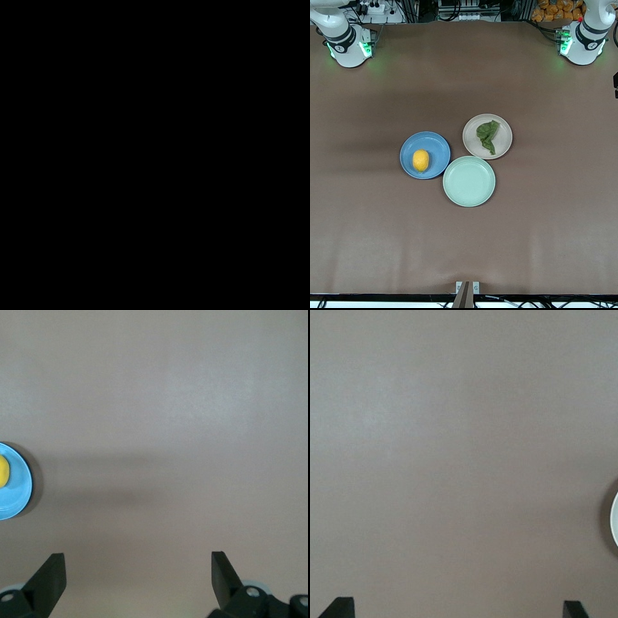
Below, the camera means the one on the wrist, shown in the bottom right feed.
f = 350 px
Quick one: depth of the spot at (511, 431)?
Approx. 0.620 m
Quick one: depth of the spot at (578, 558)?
Approx. 0.633 m
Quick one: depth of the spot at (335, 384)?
Approx. 0.634 m
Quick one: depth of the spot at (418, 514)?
Approx. 0.647 m
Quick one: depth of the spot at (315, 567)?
Approx. 0.673 m
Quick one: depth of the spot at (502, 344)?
Approx. 0.606 m
